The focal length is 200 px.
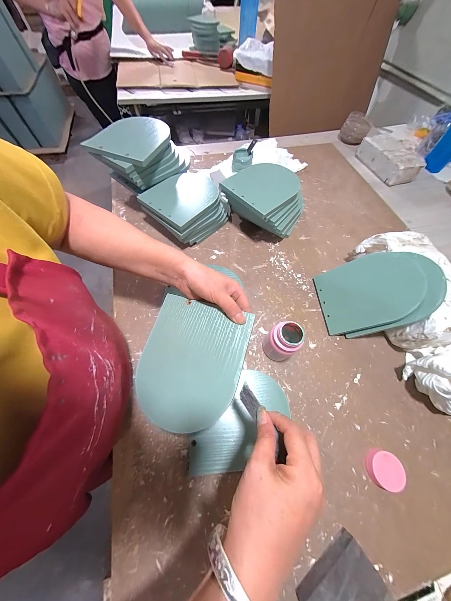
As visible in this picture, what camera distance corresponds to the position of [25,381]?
14.9cm

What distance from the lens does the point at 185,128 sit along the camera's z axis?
4.965ft

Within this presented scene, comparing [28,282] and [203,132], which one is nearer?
[28,282]

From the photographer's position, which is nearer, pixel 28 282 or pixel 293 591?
pixel 28 282

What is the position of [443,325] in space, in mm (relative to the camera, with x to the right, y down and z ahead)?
(363, 42, 325)

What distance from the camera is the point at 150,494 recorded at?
11.44 inches

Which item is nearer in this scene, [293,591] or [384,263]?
[293,591]

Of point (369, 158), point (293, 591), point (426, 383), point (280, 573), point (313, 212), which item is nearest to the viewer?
point (280, 573)

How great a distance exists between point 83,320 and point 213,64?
1826 mm

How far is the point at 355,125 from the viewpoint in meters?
0.745

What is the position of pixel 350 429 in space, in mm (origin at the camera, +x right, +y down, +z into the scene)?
(218, 224, 341)

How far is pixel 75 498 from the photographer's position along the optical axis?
0.594 feet

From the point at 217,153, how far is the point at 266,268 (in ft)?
1.802

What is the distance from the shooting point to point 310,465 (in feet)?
0.539

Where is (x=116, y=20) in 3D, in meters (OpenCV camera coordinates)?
(-0.851, -2.185, 1.526)

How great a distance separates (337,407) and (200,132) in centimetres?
197.3

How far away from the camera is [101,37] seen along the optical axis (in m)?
1.230

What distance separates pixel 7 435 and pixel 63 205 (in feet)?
0.824

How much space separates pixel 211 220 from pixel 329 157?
580mm

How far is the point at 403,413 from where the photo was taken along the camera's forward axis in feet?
1.167

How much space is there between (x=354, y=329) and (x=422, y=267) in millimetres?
152

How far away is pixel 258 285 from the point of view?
0.466m

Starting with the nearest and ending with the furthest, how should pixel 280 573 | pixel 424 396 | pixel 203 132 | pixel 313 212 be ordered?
pixel 280 573
pixel 424 396
pixel 313 212
pixel 203 132
